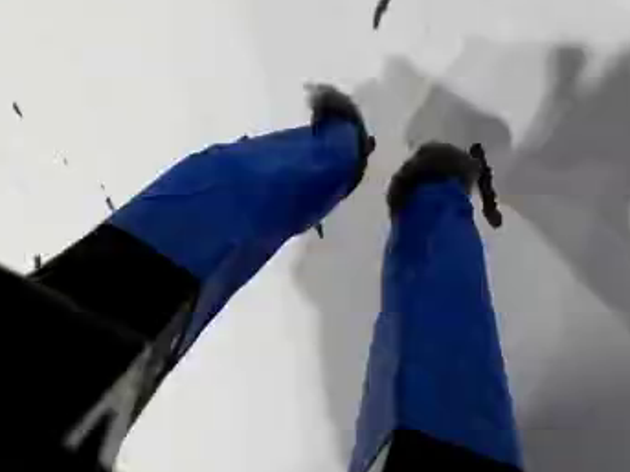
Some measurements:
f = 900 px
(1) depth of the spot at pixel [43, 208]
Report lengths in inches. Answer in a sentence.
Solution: The distance from the camera to the spot at pixel [43, 208] is 9.8 inches.
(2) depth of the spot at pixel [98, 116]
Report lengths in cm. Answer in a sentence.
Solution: The camera sees the spot at pixel [98, 116] at a depth of 23.3 centimetres.
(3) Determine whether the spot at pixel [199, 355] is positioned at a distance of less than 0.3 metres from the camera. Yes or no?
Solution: yes
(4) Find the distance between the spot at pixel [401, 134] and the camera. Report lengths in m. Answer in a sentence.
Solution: The spot at pixel [401, 134] lies at roughly 0.191 metres from the camera.
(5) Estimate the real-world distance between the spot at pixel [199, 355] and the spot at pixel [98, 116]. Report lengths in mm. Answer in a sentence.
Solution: A string stretched from the spot at pixel [199, 355] to the spot at pixel [98, 116] would measure 65 millimetres.
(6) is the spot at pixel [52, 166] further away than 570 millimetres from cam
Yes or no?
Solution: no
